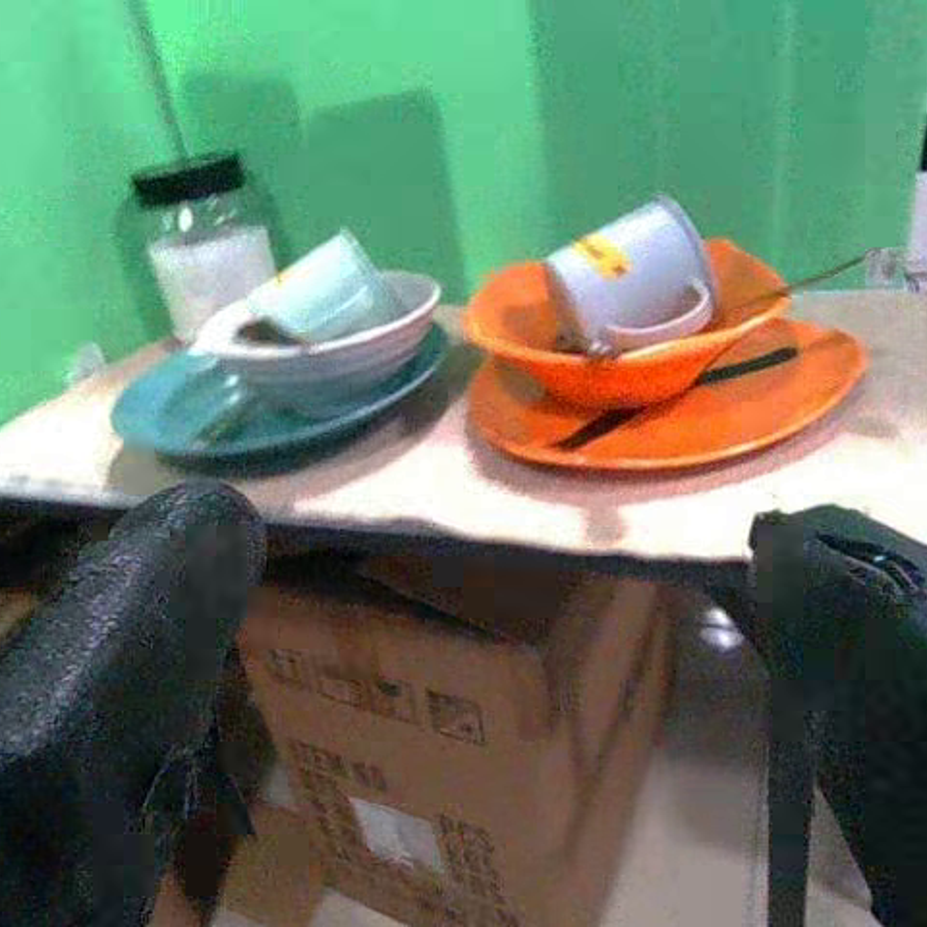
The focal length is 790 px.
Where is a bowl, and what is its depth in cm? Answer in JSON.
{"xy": [512, 319], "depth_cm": 48.4}
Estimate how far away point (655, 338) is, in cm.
41.3
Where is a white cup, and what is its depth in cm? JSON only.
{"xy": [622, 279], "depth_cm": 43.0}
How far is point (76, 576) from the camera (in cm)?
7.3
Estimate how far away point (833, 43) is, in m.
0.477
